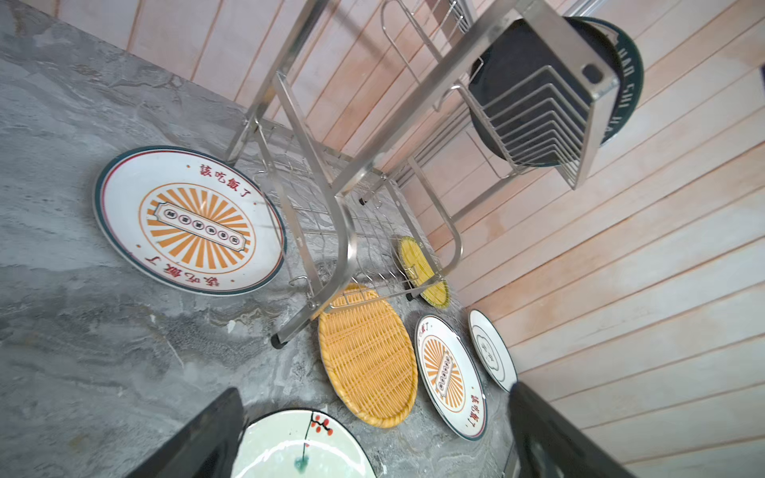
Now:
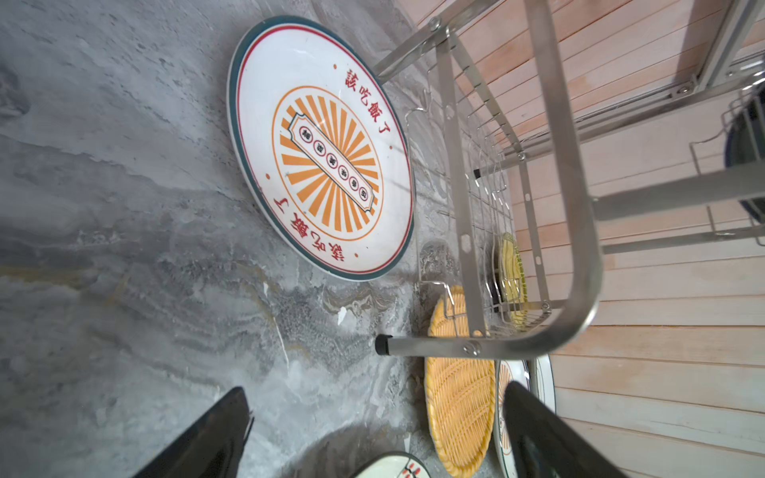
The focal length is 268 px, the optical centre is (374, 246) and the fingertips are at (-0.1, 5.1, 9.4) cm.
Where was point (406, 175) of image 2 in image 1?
[272, 217]
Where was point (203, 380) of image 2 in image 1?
[107, 383]
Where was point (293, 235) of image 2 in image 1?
[166, 276]
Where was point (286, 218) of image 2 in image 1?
[158, 267]
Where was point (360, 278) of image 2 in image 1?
[235, 293]
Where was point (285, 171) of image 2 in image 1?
[155, 240]
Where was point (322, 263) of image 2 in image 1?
[196, 289]
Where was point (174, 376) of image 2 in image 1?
[81, 383]
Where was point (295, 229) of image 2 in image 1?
[168, 273]
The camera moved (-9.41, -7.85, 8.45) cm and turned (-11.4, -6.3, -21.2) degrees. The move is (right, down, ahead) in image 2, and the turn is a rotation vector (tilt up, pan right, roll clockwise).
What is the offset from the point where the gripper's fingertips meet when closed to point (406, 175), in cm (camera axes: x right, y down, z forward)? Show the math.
In image 1: (272, 217)
Lens distortion: small
With the camera's turn undone = (272, 217) rotated by (11.4, 6.3, 21.2) degrees = (327, 133)
Parallax in x = 327 − 406 = -79 px
Pixels from centre = 327 − 374 = -47 px
Depth = (focal length × move right − pixels from centre × move ahead) ÷ parallax = (268 × (-9.41) − (-47) × 8.45) ÷ (-79) = (-2521.88 − (-397.15)) ÷ (-79) = -2124.73 ÷ (-79) = 26.9 cm
Right of the camera ≈ 3.2 cm
Down from the camera ≈ -6.7 cm
From the fingertips = (right, down, depth) − fingertips = (3.2, -6.7, 26.9) − (-0.1, 5.1, 9.4) = (3.3, -11.8, 17.5) cm
Between the fingers? no
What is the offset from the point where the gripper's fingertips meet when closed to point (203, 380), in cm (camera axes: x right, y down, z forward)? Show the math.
In image 1: (107, 383)
Lens distortion: small
With the camera's turn undone = (107, 383) rotated by (11.4, 6.3, 21.2) degrees = (151, 229)
Parallax in y = 229 − 380 = -151 px
Pixels from centre = 229 − 246 = -17 px
Depth = (focal length × move down − pixels from centre × move ahead) ÷ parallax = (268 × (-7.85) − (-17) × 8.45) ÷ (-151) = (-2103.8 − (-143.65)) ÷ (-151) = -1960.15 ÷ (-151) = 13.0 cm
Right of the camera ≈ -8.3 cm
Down from the camera ≈ 6.0 cm
From the fingertips = (right, down, depth) − fingertips = (-8.3, 6.0, 13.0) − (-0.1, 5.1, 9.4) = (-8.2, 0.9, 3.6) cm
Between the fingers? no
